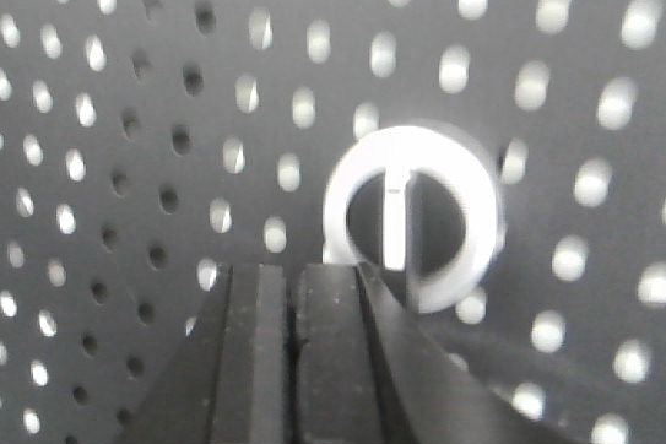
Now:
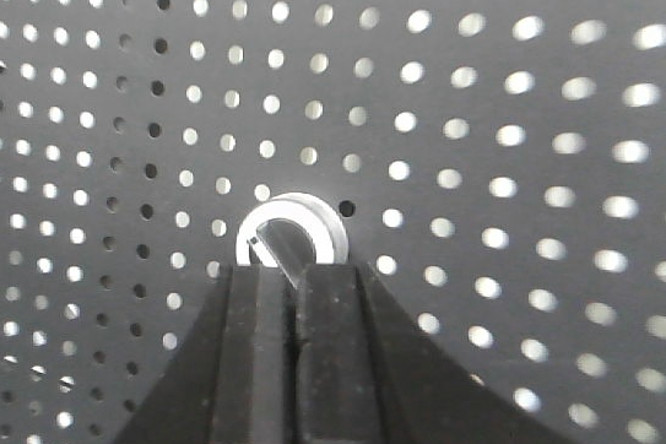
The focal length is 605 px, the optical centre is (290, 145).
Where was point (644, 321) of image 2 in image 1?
out of view
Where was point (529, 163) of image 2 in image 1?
out of view
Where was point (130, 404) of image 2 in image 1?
[129, 408]
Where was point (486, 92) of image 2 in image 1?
out of view
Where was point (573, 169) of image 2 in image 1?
out of view
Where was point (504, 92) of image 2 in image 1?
out of view
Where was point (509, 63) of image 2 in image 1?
out of view
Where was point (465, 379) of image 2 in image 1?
on the gripper
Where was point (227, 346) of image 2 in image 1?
on the gripper
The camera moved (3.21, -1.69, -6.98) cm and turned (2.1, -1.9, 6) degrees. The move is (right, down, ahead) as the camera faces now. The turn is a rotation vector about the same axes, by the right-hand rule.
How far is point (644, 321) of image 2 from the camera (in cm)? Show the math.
Match in image 1: out of view, so can't triangulate
Depth by eye ≈ 17.7 cm
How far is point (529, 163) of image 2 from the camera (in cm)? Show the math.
Match in image 1: out of view, so can't triangulate
Depth by eye ≈ 18.4 cm
